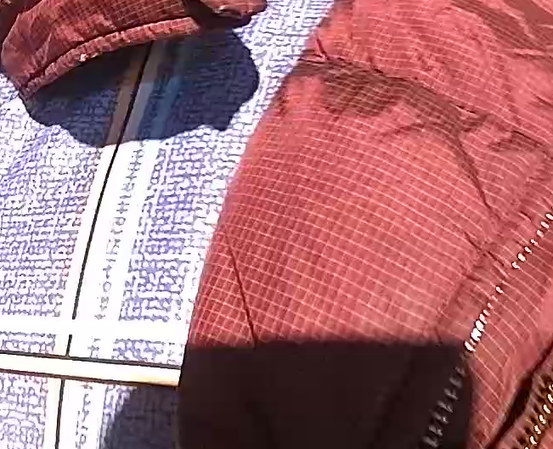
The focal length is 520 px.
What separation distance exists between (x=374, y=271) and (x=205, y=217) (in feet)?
0.230

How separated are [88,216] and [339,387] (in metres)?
0.110

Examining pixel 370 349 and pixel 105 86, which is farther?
pixel 105 86

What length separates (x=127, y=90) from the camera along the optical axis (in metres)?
0.188

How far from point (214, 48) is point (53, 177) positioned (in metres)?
0.072

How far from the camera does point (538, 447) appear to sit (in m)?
0.091

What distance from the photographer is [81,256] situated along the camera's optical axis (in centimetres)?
16.5

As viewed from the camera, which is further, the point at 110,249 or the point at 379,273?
the point at 110,249

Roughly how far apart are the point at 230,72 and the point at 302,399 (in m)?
0.123

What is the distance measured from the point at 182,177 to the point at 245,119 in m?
0.028

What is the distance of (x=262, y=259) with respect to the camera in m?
0.116

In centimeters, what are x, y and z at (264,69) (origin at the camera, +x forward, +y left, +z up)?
(18.1, 0.7, 5.5)

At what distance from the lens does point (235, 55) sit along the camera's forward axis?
0.186 metres

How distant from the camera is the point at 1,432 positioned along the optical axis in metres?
0.148

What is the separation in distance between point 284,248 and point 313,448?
0.043 m

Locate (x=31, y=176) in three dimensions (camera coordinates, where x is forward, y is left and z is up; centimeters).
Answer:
(18.1, 9.2, 2.2)

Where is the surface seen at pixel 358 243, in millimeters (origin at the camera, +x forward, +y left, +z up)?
(110, -17, -4)

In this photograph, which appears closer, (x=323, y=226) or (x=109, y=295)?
(x=323, y=226)

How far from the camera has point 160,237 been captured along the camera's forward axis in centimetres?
16.1

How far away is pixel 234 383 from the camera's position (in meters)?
0.108

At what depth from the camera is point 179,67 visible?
0.188m
